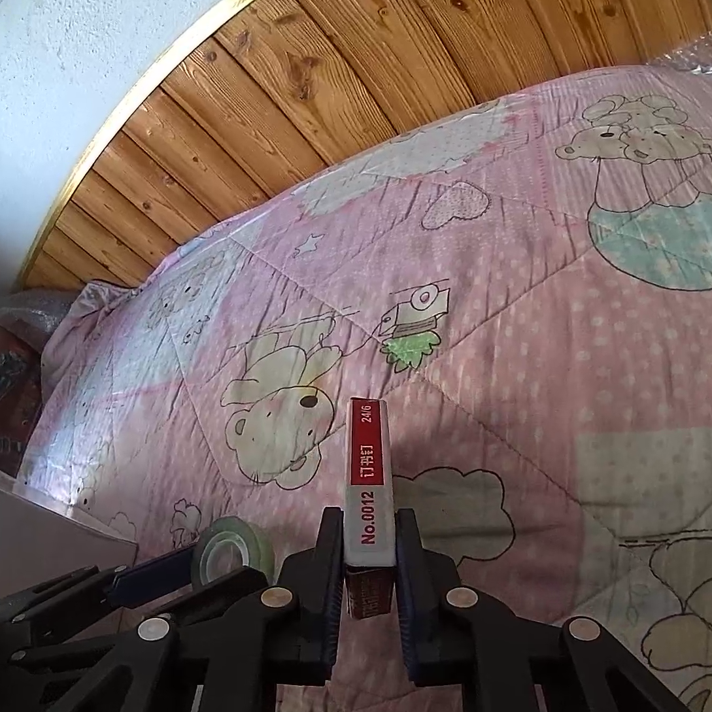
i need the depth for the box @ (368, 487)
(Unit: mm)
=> Its depth is about 120 millimeters.
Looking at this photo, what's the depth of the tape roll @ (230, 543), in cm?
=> About 17 centimeters from the camera.
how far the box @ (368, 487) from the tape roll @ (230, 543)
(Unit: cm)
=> roughly 9 centimeters
